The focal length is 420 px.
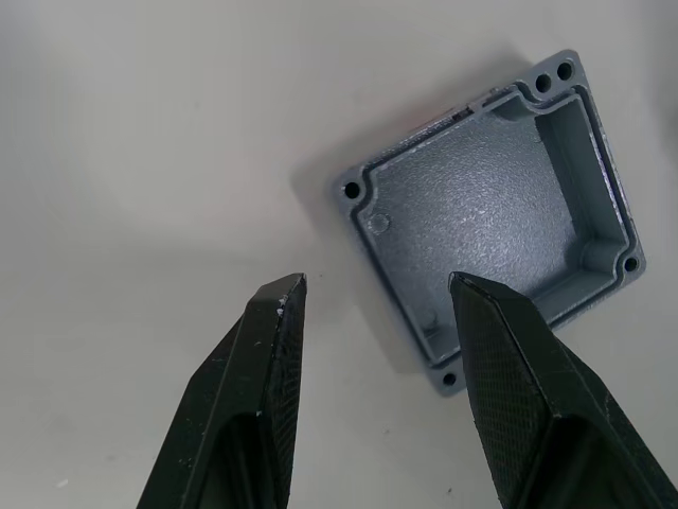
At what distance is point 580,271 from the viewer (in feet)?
0.443

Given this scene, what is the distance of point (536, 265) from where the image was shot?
0.133m

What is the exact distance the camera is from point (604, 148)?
0.119 metres

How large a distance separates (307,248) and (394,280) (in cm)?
2.7

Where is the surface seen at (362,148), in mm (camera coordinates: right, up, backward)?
(7, 29, -118)

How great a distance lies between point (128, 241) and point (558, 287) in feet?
0.428

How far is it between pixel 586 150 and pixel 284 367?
10.8cm

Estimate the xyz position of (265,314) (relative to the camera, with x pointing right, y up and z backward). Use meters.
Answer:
(-0.013, -0.011, -0.074)

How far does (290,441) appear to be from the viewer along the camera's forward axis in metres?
0.073

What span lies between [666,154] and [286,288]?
0.447 ft

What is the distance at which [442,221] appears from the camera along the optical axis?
0.124 meters

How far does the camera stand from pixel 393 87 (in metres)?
0.118

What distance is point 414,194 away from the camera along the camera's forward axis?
0.119 metres

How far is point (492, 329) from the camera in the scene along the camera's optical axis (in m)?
0.074

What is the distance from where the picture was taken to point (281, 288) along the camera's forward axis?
0.292 feet

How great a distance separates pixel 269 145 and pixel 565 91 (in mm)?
84

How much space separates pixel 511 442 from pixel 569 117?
0.318 ft

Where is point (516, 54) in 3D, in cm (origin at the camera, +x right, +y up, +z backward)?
(5.2, 5.9, -12.2)
